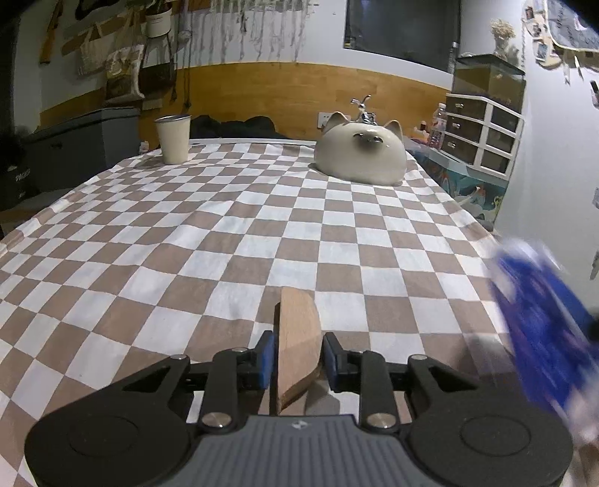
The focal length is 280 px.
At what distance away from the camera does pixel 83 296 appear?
184 mm

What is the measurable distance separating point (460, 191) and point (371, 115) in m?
0.69

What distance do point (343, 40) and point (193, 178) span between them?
1250 millimetres

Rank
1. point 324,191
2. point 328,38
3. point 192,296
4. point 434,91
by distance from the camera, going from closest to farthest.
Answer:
1. point 192,296
2. point 324,191
3. point 328,38
4. point 434,91

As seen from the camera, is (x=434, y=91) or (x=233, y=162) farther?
(x=434, y=91)

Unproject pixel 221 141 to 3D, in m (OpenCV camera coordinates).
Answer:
(-0.233, -0.394, 0.746)

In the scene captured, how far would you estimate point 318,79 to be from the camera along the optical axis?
1158 mm

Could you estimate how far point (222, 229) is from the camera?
0.29 m

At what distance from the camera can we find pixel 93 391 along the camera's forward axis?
0.12m

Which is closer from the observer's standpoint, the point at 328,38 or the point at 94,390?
the point at 94,390

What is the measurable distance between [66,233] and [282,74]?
4.299 ft

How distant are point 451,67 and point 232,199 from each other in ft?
5.15

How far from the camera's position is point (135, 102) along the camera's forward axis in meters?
1.14

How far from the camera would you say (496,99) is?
0.69 metres

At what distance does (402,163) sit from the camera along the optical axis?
0.46 meters

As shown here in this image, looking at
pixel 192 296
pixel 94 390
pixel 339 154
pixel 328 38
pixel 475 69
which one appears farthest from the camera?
pixel 328 38

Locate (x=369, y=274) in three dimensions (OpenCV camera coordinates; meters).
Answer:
(0.061, 0.001, 0.238)

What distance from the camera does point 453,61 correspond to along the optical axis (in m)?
1.04

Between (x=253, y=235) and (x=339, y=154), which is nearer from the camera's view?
(x=253, y=235)

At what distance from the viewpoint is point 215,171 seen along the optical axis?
0.47m

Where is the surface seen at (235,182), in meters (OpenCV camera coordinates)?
(-0.100, -0.143, 0.418)

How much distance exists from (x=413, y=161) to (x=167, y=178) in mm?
505

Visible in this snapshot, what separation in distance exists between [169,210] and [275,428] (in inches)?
13.14
